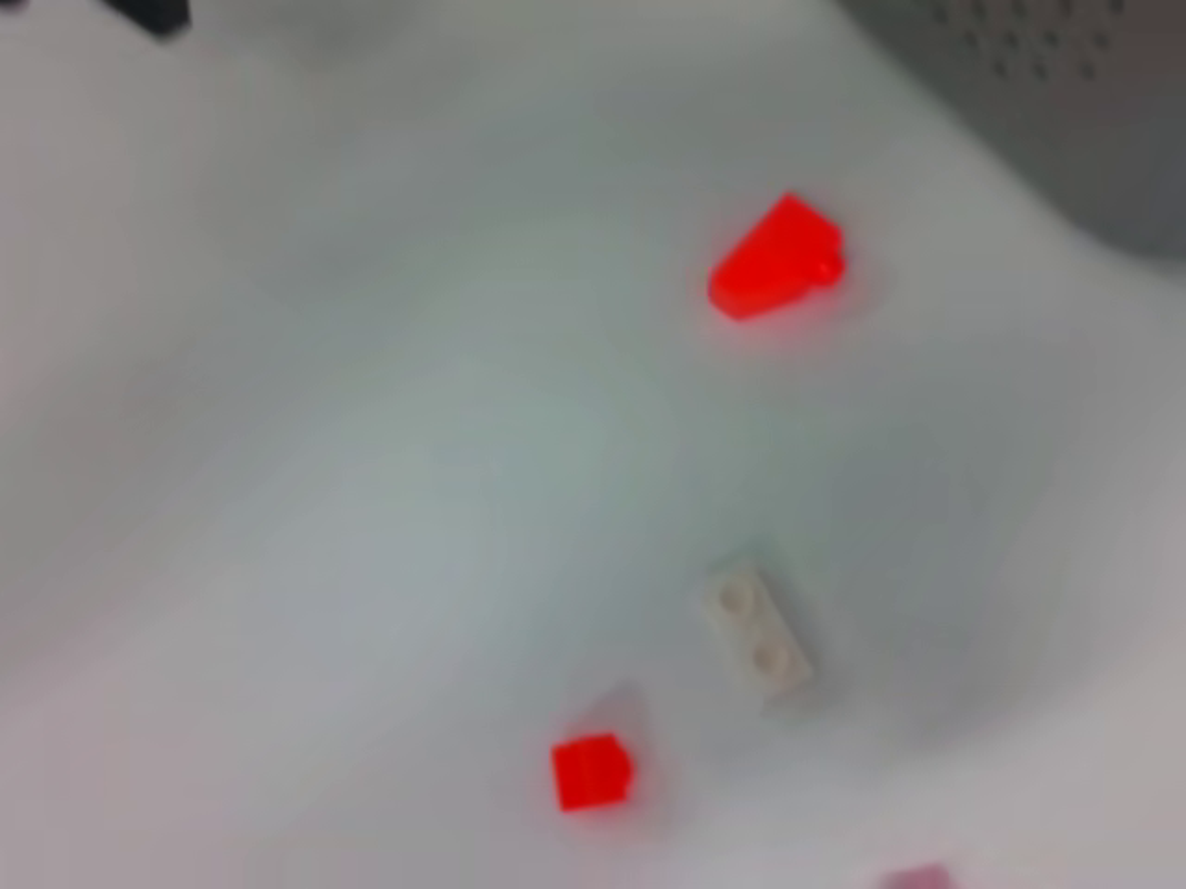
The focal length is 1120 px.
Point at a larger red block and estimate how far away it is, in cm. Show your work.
Pixel: (792, 254)
Edge pixels: (735, 318), (828, 219)
Size in the image = sqrt((828 - 735)^2 + (318 - 219)^2) = 136 px
Real size ≈ 3.5 cm
Distance = focal length * real size / size in the image = 1120 * 3.5 / 136 = 28.8 cm
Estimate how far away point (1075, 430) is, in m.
0.281
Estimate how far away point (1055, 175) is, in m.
0.278
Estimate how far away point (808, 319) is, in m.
0.300
